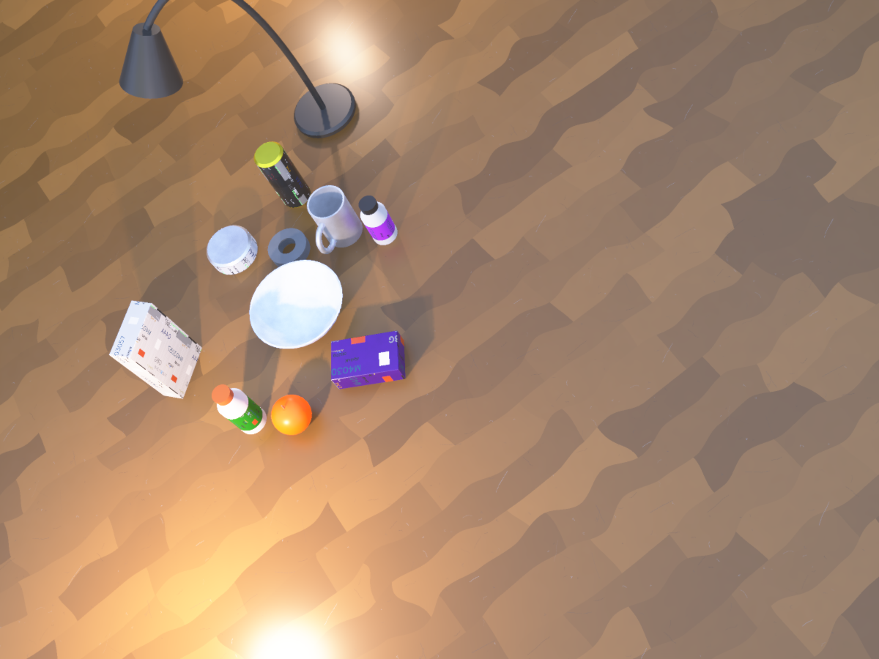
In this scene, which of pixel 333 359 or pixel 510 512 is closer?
pixel 510 512

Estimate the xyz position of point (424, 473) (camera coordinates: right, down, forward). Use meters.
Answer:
(-0.022, 0.216, 1.455)

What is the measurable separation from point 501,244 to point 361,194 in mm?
285

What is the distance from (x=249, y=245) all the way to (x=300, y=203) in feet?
0.397

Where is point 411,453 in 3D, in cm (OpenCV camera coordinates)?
(-4.3, 18.8, 147.4)

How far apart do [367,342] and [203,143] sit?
0.607m

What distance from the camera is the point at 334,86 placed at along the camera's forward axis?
1.817m

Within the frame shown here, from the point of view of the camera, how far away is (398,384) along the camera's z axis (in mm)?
1532

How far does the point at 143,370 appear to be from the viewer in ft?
4.997

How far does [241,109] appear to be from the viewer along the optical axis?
6.161 ft

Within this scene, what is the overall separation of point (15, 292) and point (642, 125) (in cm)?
118.4

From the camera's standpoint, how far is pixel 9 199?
76.11 inches

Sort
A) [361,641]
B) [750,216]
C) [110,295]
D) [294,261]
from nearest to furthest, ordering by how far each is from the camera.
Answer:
[361,641], [750,216], [294,261], [110,295]

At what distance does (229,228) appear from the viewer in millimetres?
1711

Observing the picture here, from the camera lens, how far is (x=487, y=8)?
71.99 inches

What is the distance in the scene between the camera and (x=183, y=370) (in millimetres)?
1614

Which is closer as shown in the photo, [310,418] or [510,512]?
[510,512]
